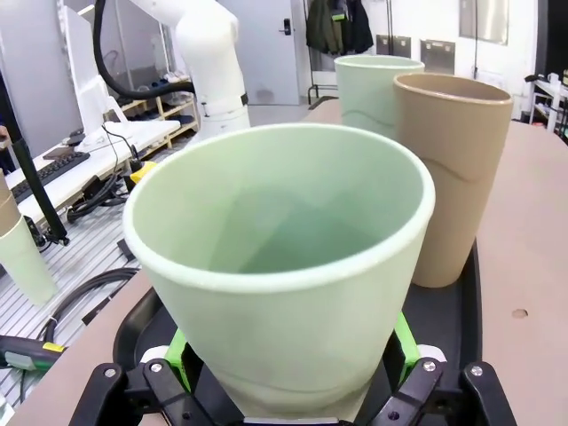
Q: Depth estimate for pixel (53, 311), please. No need to be exact.
A: 45 centimeters.
Q: What is the distance between the camera and pixel (347, 47)? No need to be exact.
A: 326 centimeters.
Q: For this image, determine the depth of pixel (449, 343). No need to be exact.
A: 20 centimeters.
Q: In terms of distance to the camera, which is greater: pixel (411, 62) or pixel (504, 19)?
A: Pixel (504, 19).
Q: What's the depth of pixel (516, 275) in this frame? No need to be exact.
A: 24 centimeters.
Q: Not the pixel distance, the real one: how far is pixel (516, 275) from pixel (504, 19)? No need to be exact.
A: 395 centimeters.
Q: Can you tell how far pixel (468, 138) is from the camera? No need to be exact.
A: 16 centimeters.
Q: What's the as-the-crow-flies distance from pixel (411, 62) to pixel (53, 311)? No need to be exact.
A: 64 centimeters.
